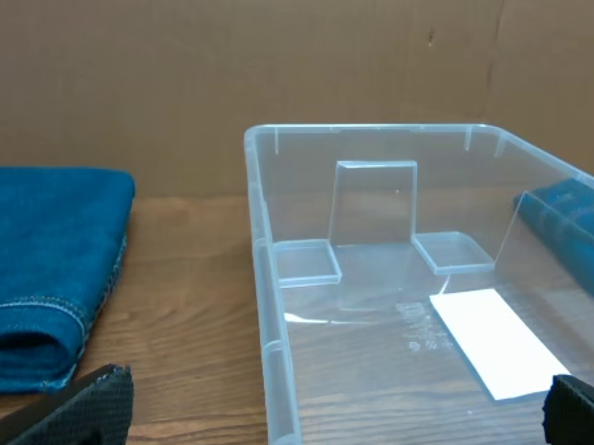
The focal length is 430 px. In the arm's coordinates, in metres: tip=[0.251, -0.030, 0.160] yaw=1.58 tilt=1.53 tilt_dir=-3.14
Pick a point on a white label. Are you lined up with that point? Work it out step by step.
White label: pixel (512, 361)
Where the gripper would land if lowered vertically: below the picture
Error right in the picture ~ 0.152 m
Error up in the picture ~ 0.187 m
Picture right, in the arm's axes = (cos(yaw), sin(yaw)) = (cos(1.58), sin(1.58)) = (-0.009, 1.000)
Picture up, in the arm's axes = (-sin(yaw), cos(yaw)) = (-1.000, -0.009)
Move = error right * picture right + error up * picture up = 0.152 * (-0.009, 1.000) + 0.187 * (-1.000, -0.009) = (-0.188, 0.150) m
Goal = tip + move = (0.251, -0.030) + (-0.188, 0.150) = (0.063, 0.120) m
Length of the move = sqrt((-0.188)**2 + 0.150**2) = 0.241 m
Lined up (within 0.02 m)? 0.241 >= 0.02, so no
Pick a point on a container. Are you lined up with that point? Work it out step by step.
Container: pixel (407, 213)
Where the gripper would land if lowered vertically: below the picture
Error right in the picture ~ 0.087 m
Error up in the picture ~ 0.373 m
Picture right, in the arm's axes = (cos(yaw), sin(yaw)) = (cos(1.58), sin(1.58)) = (-0.009, 1.000)
Picture up, in the arm's axes = (-sin(yaw), cos(yaw)) = (-1.000, -0.009)
Move = error right * picture right + error up * picture up = 0.087 * (-0.009, 1.000) + 0.373 * (-1.000, -0.009) = (-0.374, 0.084) m
Goal = tip + move = (0.251, -0.030) + (-0.374, 0.084) = (-0.123, 0.054) m
Length of the move = sqrt((-0.374)**2 + 0.084**2) = 0.383 m
Lined up (within 0.02 m)? 0.383 >= 0.02, so no
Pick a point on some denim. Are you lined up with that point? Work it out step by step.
Denim: pixel (20, 229)
Where the gripper would land if lowered vertically: below the picture
Error right in the picture ~ -0.280 m
Error up in the picture ~ 0.273 m
Picture right, in the arm's axes = (cos(yaw), sin(yaw)) = (cos(1.58), sin(1.58)) = (-0.009, 1.000)
Picture up, in the arm's axes = (-sin(yaw), cos(yaw)) = (-1.000, -0.009)
Move = error right * picture right + error up * picture up = -0.280 * (-0.009, 1.000) + 0.273 * (-1.000, -0.009) = (-0.270, -0.282) m
Goal = tip + move = (0.251, -0.030) + (-0.270, -0.282) = (-0.019, -0.312) m
Length of the move = sqrt((-0.270)**2 + (-0.282)**2) = 0.390 m
Lined up (within 0.02 m)? 0.390 >= 0.02, so no
